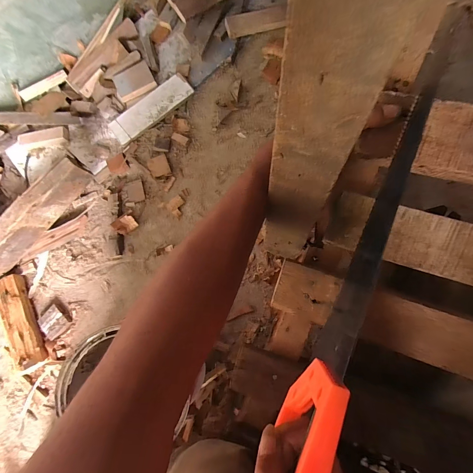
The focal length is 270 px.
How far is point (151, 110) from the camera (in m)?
0.545
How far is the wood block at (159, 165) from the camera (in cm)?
53.6
